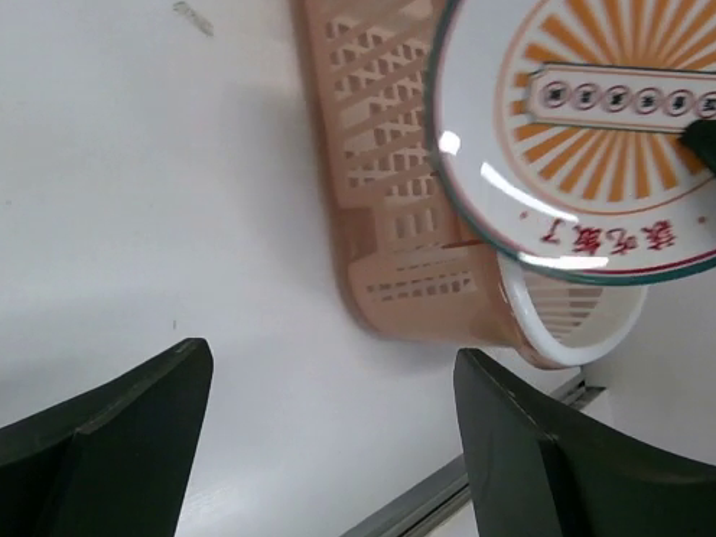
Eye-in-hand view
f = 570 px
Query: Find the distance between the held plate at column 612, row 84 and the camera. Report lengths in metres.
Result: 0.250
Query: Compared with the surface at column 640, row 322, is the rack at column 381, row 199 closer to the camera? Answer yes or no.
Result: Yes
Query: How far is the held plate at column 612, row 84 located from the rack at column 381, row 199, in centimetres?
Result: 18.1
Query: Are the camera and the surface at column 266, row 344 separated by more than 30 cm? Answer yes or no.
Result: Yes
